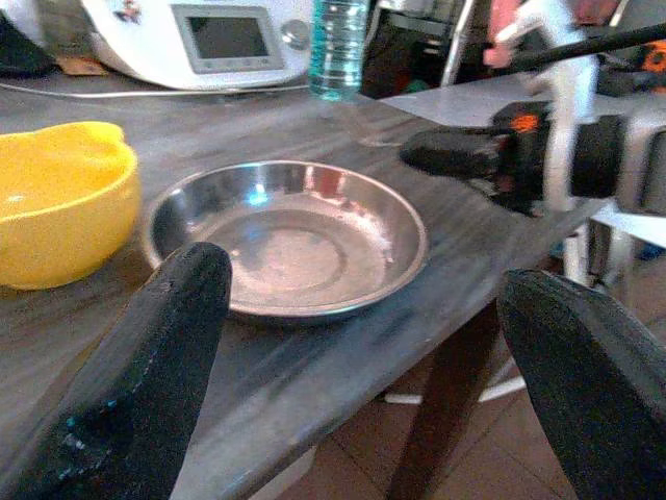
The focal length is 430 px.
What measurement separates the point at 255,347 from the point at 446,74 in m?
0.69

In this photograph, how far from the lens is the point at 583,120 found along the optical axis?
0.23 metres

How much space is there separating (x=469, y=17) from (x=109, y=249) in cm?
69.2

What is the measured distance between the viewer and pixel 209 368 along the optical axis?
8.8 cm

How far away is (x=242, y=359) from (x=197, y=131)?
30.8cm

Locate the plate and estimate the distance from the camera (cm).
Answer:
(286, 236), 27.9 cm

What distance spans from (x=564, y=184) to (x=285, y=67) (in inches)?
16.83

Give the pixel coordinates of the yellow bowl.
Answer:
(62,198)

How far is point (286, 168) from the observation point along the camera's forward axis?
309 millimetres

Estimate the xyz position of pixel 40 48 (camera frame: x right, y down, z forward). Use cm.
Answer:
(-38.1, -25.7, 54.7)

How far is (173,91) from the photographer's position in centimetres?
52.5

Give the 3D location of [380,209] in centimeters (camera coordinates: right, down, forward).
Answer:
(3.2, -2.6, 29.2)

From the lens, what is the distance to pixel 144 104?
1.610 feet

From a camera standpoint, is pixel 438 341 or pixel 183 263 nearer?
pixel 183 263

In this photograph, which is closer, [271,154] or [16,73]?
[271,154]

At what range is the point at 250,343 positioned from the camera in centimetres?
21.1

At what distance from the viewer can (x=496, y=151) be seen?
0.24 metres

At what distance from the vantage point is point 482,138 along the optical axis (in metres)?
0.24

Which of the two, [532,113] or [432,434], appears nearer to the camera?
[532,113]
